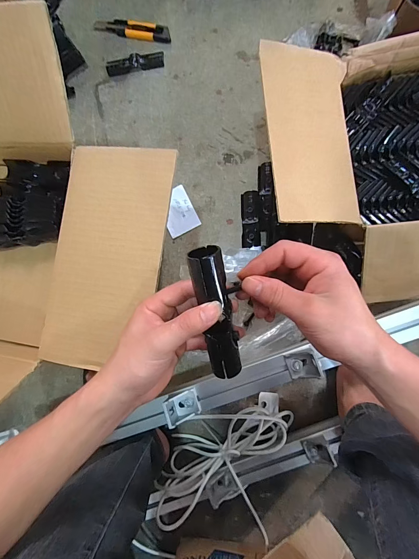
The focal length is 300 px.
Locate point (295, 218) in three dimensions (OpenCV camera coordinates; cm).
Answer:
(11.4, -8.0, 39.3)

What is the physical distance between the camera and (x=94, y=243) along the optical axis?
0.348m

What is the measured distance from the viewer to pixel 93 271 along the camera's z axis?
0.347 metres

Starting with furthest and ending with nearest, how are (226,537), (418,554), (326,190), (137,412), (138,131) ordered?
(138,131) → (226,537) → (137,412) → (326,190) → (418,554)

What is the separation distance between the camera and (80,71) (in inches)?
27.26

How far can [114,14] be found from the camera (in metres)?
0.687

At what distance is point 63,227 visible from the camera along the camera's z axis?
0.366 m

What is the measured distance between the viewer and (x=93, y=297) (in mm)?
346

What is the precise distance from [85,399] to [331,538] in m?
0.437

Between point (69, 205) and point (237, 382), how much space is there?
331mm

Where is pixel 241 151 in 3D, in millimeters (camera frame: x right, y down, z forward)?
(66, -265, 613)

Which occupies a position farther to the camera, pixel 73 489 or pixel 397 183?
pixel 397 183

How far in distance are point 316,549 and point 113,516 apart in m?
0.322

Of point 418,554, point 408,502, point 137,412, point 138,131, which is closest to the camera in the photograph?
point 418,554

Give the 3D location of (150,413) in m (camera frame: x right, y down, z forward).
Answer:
(-0.094, 0.214, 0.475)

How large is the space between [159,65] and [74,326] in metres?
0.612

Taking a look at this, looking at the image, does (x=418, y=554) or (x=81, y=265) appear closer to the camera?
(x=418, y=554)

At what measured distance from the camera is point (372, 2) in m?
0.596

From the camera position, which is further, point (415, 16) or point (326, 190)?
point (415, 16)

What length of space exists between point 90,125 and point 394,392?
2.463ft

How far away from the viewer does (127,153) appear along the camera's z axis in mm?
354

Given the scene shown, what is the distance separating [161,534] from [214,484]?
0.653ft

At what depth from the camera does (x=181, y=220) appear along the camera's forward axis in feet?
2.048
